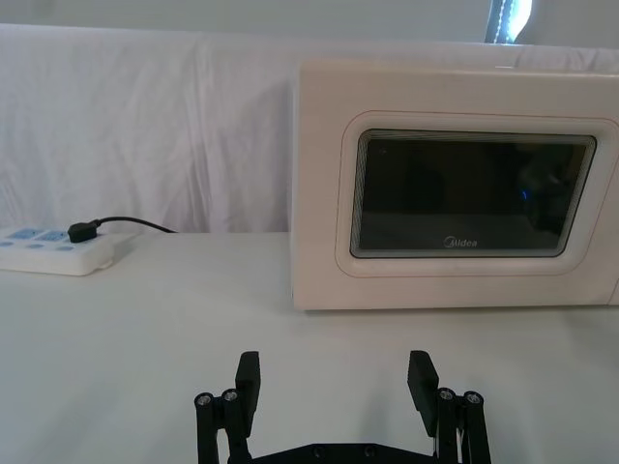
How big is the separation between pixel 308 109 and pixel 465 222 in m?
0.191

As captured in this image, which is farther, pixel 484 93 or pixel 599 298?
pixel 599 298

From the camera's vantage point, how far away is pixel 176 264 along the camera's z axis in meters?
0.512

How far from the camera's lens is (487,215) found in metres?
0.376

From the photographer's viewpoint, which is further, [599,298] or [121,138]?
[121,138]

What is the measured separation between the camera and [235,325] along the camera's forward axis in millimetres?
388

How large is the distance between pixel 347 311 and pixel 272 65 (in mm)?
404

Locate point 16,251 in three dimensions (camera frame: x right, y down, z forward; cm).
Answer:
(-36.9, 2.5, 47.3)

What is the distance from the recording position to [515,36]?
0.837 metres

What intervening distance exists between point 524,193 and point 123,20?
763 millimetres

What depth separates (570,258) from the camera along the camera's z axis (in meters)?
0.401

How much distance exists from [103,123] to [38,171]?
0.138 meters

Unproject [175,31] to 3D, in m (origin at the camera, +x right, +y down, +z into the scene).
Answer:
(-0.211, -0.308, 0.585)

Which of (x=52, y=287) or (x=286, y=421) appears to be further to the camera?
(x=52, y=287)

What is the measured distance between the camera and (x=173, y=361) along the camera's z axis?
1.102ft

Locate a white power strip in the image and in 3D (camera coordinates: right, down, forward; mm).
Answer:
(53, 249), at (-323, 23, 473)

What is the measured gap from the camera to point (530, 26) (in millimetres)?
831

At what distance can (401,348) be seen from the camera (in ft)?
1.178
